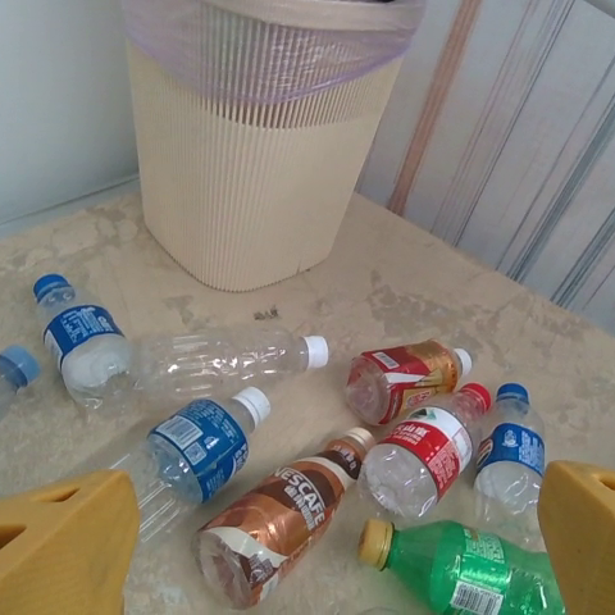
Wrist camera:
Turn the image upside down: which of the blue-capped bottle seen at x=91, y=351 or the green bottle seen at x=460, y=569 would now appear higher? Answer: The green bottle.
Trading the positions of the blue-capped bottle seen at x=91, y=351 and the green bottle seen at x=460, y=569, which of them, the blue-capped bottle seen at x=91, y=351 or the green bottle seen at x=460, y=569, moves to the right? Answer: The blue-capped bottle.
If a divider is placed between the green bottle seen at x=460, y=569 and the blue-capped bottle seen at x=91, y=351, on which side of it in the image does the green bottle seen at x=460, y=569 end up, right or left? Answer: Right.
